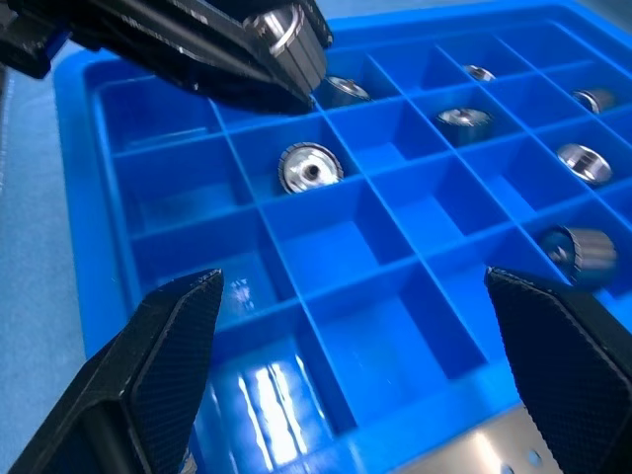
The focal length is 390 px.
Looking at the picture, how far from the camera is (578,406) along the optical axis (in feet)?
0.223

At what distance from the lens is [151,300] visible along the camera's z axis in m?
0.077

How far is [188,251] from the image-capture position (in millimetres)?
183

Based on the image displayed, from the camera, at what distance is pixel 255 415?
6.46 inches

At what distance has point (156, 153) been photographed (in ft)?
0.633

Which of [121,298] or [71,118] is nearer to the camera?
[121,298]

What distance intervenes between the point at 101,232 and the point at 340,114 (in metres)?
0.147

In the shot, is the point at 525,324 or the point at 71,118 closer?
the point at 525,324

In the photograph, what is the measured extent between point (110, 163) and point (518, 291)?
0.560ft

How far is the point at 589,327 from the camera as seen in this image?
0.219 feet

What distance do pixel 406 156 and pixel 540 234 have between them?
91 mm

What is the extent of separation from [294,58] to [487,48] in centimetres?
23.5

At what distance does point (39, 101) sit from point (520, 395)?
0.321m

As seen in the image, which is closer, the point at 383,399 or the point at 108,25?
the point at 108,25

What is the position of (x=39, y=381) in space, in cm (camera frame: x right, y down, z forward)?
(-11.7, 6.2, 16.6)

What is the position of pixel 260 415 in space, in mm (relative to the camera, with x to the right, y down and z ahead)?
(-21, 75, 164)

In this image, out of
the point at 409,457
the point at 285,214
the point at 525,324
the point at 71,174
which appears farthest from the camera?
the point at 285,214

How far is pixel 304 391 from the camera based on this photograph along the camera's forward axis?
0.170 m

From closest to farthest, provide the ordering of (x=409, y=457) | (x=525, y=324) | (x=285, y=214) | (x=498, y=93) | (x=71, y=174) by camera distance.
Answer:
(x=525, y=324) → (x=409, y=457) → (x=71, y=174) → (x=285, y=214) → (x=498, y=93)

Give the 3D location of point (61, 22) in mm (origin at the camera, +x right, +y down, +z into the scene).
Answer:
(-67, -58, 103)

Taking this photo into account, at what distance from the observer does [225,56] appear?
0.329ft

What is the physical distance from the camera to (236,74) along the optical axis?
0.337 feet

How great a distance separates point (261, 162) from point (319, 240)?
0.190ft
